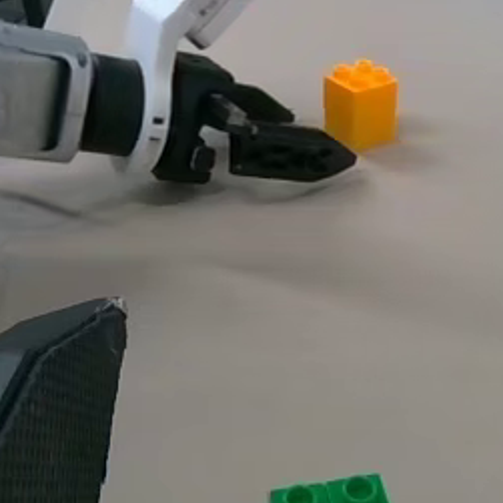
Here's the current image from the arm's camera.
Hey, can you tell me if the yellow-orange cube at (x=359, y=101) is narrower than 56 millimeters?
yes
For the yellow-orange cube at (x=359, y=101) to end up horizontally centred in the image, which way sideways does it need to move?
left
